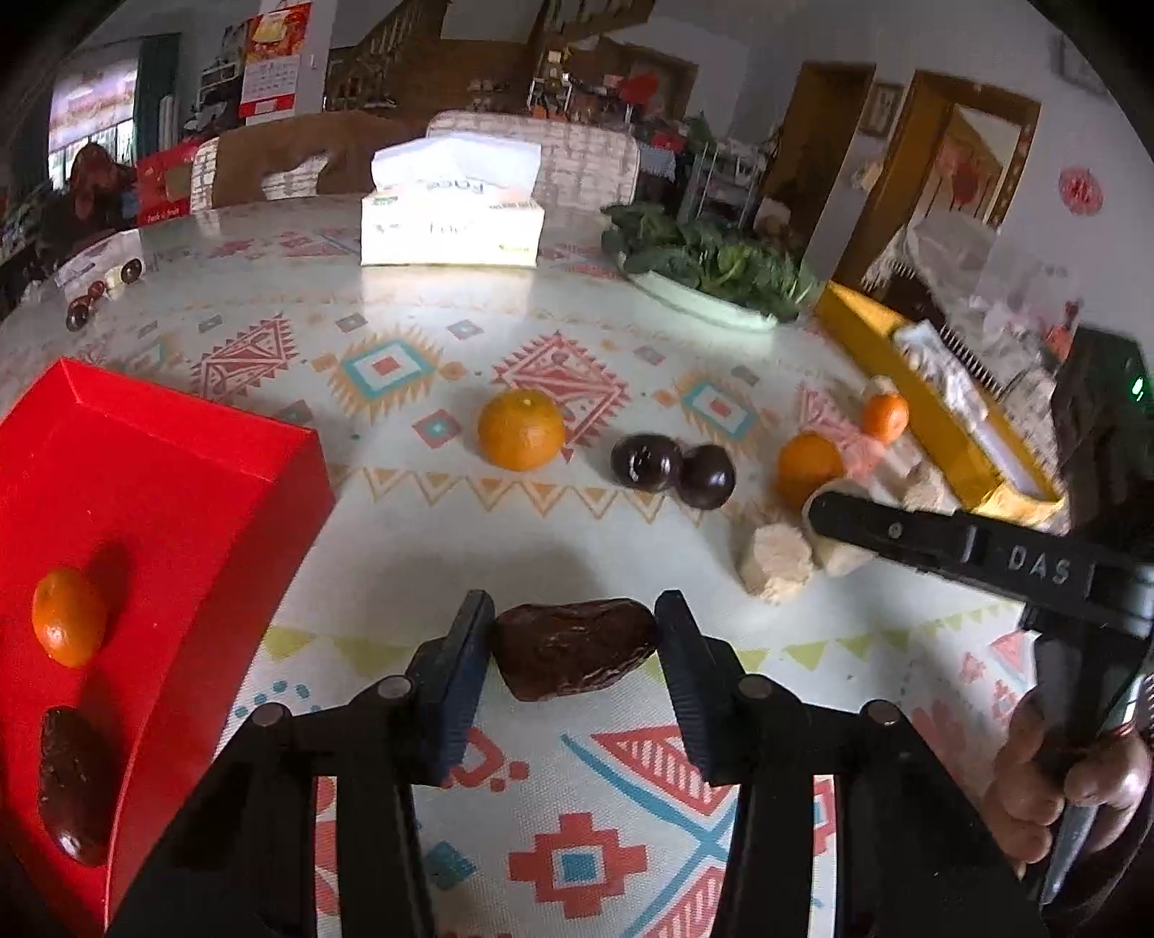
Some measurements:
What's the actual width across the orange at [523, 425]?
3 centimeters
